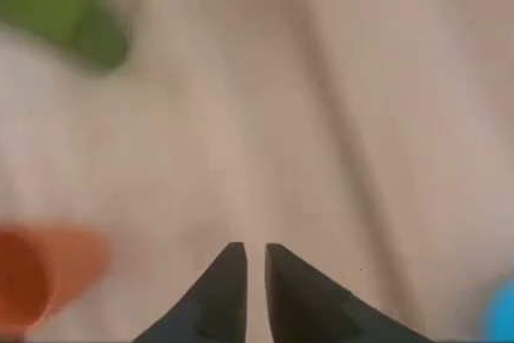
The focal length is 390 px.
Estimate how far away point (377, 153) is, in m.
0.30
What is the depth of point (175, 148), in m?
0.34
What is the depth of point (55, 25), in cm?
26.4
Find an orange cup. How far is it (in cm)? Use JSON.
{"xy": [27, 266], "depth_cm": 31.0}
